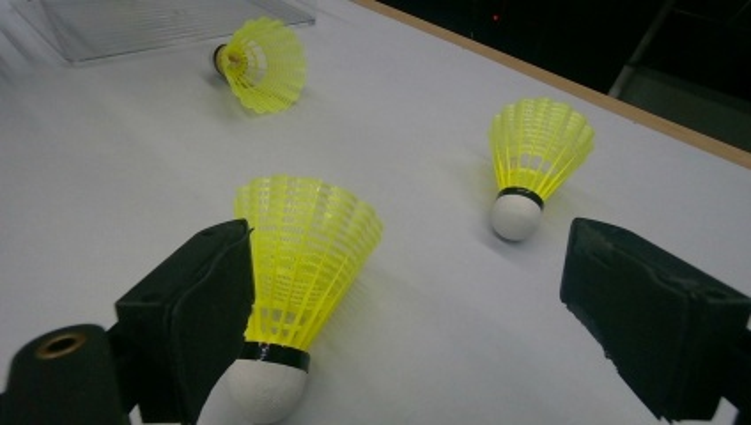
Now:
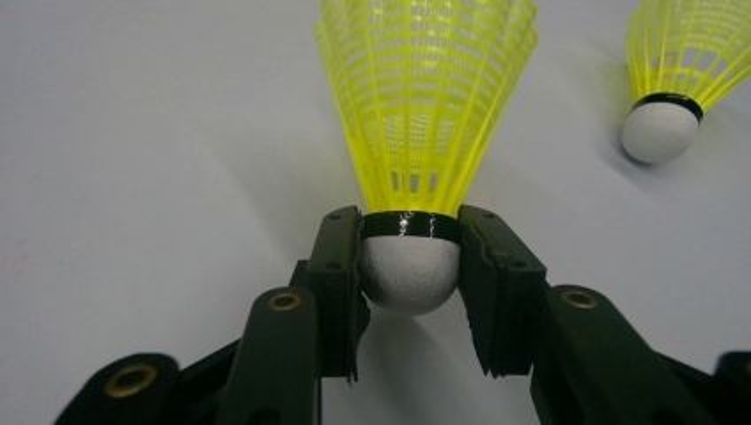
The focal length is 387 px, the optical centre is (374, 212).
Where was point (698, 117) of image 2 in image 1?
[540, 204]
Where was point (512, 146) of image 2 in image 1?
[406, 238]
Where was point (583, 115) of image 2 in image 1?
[464, 208]
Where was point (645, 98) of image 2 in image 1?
[502, 191]
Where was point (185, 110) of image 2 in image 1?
[127, 236]
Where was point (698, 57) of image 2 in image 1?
[530, 160]
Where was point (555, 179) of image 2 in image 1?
[441, 262]
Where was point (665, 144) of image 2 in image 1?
[519, 225]
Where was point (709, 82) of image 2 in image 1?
[541, 177]
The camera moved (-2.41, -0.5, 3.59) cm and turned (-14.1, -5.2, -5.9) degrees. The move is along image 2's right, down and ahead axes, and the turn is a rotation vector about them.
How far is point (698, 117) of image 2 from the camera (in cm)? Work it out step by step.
Match in image 1: (540, 204)
Lens distortion: small
With the camera's turn undone = (540, 204) rotated by (14.1, 5.2, 5.9) degrees = (595, 124)
Disparity in x = 595 - 698 = -103 px
Pixels from centre = 595 - 374 = 221 px
Depth = (focal length · move right - pixels from centre · move ahead) / disparity = (387 · (-2.41) - 221 · 3.59) / (-103) = (-932.67 - 793.39) / (-103) = -1726.06 / (-103) = 16.8 cm
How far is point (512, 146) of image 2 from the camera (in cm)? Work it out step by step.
Match in image 1: (406, 238)
Lens distortion: small
With the camera's turn undone = (406, 238) rotated by (14.1, 5.2, 5.9) degrees = (445, 147)
Disparity in x = 445 - 512 = -67 px
Pixels from centre = 445 - 374 = 71 px
Depth = (focal length · move right - pixels from centre · move ahead) / disparity = (387 · (-2.41) - 71 · 3.59) / (-67) = (-932.67 - 254.89) / (-67) = -1187.56 / (-67) = 17.7 cm
